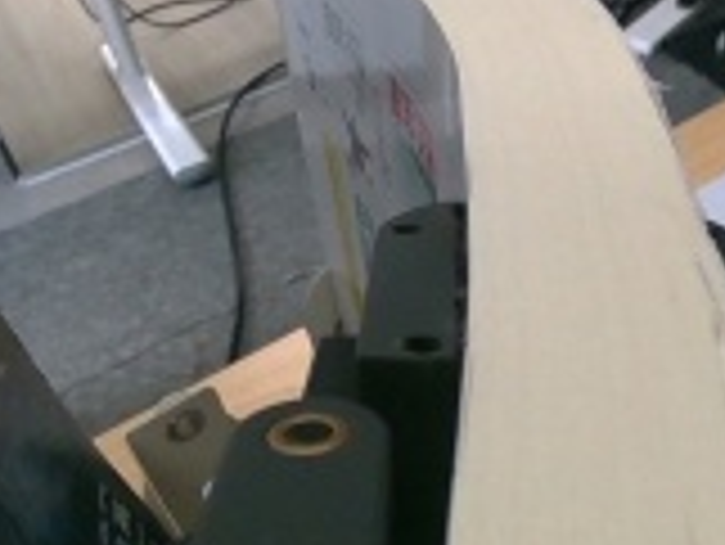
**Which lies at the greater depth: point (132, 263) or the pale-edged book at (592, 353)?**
It would be point (132, 263).

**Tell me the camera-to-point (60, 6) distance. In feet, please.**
7.4 ft from the camera.

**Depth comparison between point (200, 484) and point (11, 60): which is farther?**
Looks like point (11, 60).

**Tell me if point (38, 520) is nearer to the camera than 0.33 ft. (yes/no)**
No.

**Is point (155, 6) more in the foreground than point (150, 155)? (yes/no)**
No.

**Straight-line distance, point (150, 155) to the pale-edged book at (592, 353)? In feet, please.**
Just about 5.8 ft.

